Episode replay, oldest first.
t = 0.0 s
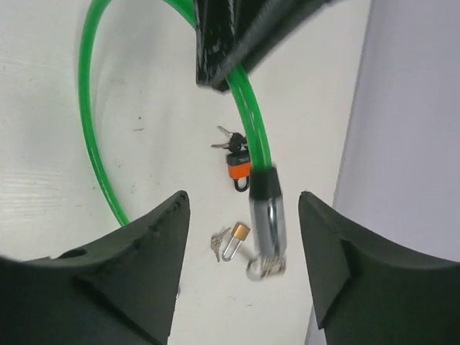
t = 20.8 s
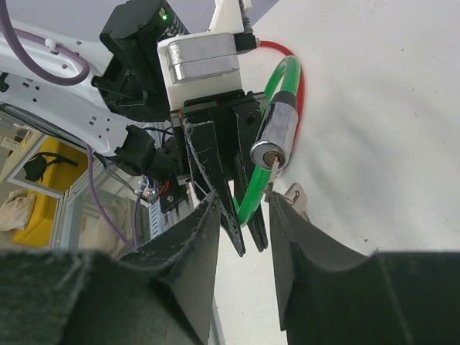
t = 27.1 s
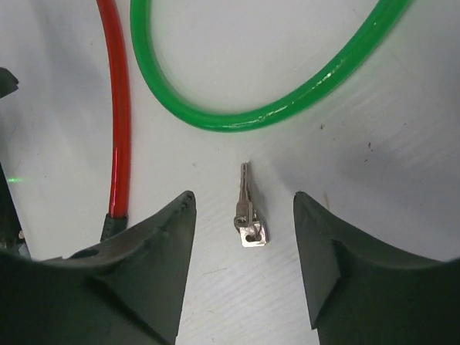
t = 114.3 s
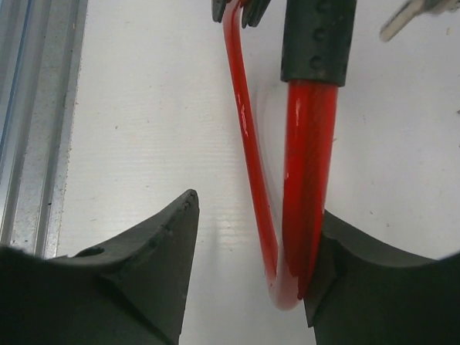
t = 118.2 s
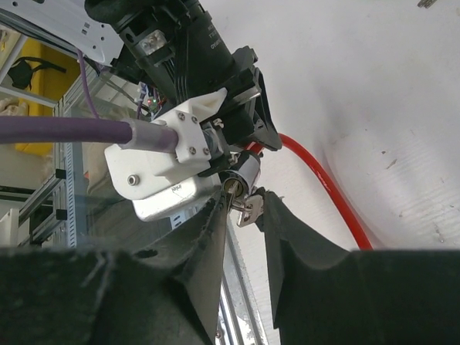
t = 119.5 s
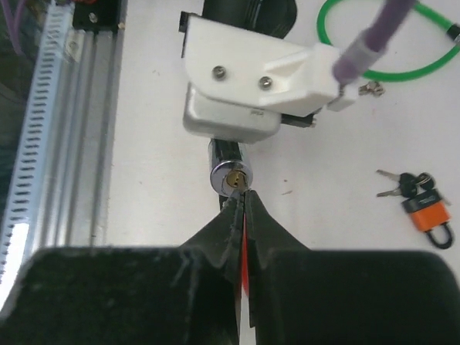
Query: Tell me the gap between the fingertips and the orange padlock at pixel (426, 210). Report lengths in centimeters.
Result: 31.9
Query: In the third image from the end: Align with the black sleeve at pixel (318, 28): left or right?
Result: right
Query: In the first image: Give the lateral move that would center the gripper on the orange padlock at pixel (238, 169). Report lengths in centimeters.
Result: left 1.5
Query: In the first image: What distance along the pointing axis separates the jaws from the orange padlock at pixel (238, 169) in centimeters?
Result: 23.4
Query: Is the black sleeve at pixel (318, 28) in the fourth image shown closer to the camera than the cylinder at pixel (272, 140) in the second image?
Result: yes
